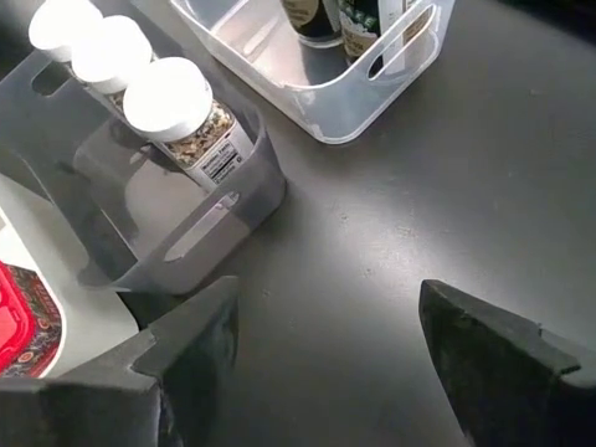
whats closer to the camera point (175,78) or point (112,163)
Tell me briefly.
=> Point (175,78).
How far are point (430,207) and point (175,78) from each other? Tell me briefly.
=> Around 17.6cm, point to point.
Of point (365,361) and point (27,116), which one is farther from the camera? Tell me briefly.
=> Probably point (27,116).
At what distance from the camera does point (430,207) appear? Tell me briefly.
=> Maybe 27.3cm.
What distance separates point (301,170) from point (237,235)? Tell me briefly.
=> Straight line: 7.0cm.
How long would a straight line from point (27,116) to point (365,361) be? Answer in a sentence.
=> I get 31.2cm.
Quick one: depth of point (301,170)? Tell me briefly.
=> 30.7cm, roughly.
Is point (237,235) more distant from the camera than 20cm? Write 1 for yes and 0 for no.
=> 1
